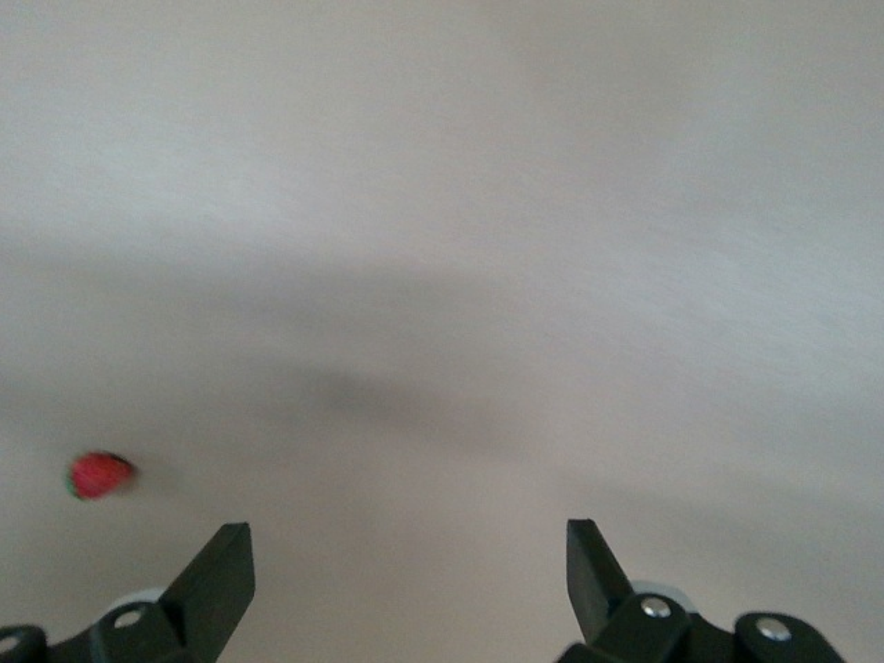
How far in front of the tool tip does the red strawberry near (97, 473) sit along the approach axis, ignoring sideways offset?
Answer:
0.179 m
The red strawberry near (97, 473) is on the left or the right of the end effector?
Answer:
left
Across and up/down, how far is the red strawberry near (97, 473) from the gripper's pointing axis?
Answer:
0.214 m to the left / 0.052 m down
